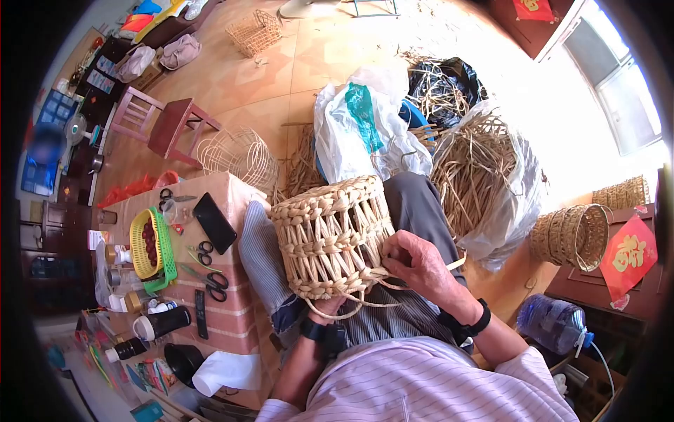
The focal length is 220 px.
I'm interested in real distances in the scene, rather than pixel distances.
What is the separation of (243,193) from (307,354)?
442 mm

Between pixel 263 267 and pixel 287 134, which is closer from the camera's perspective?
pixel 263 267

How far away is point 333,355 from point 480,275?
784 mm

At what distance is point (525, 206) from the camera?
1.915 ft

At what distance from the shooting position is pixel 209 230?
0.485 meters

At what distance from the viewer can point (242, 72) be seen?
1029 millimetres

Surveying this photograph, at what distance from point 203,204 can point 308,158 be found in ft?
1.726

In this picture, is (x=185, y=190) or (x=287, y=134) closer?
(x=185, y=190)

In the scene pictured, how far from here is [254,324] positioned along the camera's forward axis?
0.538 meters

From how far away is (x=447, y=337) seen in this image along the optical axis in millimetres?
339

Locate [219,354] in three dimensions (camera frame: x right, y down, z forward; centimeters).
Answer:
(-35.7, 40.4, 45.6)

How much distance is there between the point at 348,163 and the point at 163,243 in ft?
2.049

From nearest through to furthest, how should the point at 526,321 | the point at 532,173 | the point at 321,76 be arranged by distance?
the point at 532,173, the point at 526,321, the point at 321,76

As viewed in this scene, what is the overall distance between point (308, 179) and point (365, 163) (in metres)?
0.280

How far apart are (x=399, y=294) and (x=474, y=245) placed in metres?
0.480

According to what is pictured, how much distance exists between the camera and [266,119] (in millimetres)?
990

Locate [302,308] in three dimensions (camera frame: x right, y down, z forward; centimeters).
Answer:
(-8.1, 18.9, 40.6)

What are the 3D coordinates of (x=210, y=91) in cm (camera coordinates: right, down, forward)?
(-89.2, -84.5, 107.2)

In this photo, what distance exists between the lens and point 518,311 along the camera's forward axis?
28.69 inches

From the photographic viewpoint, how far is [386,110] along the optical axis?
0.715 meters

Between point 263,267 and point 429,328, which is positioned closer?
point 429,328

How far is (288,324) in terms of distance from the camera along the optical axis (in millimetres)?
405

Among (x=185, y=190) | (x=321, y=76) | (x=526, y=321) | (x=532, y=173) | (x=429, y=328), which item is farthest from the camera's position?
(x=321, y=76)
